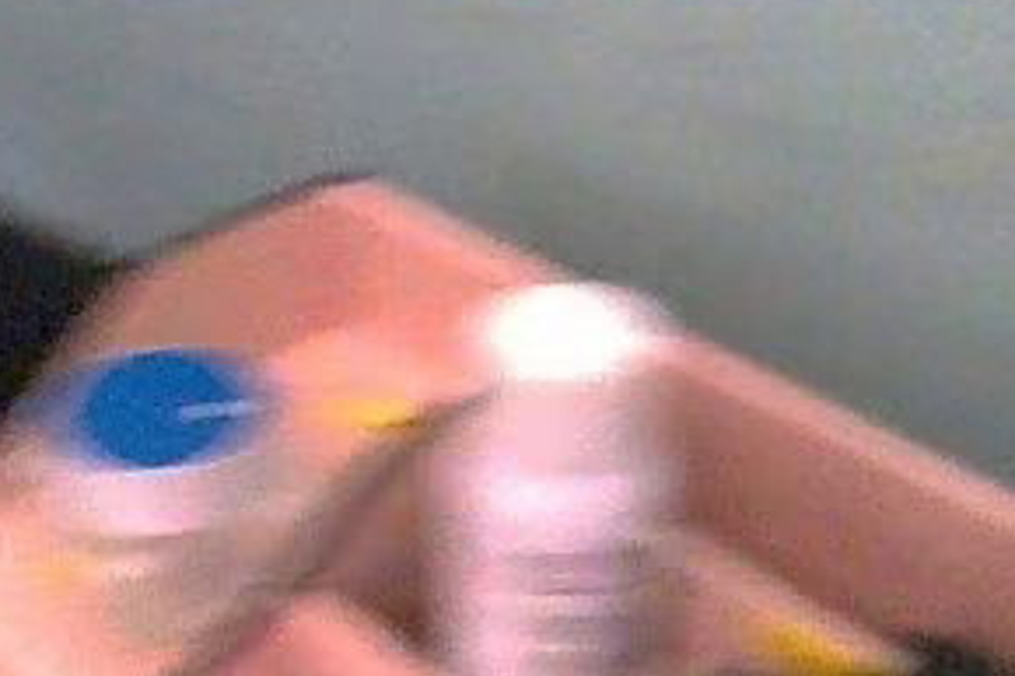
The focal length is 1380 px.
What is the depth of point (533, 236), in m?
0.50
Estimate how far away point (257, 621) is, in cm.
33.1
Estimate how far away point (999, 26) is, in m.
0.36
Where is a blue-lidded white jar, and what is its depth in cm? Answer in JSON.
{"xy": [162, 436], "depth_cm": 32.5}
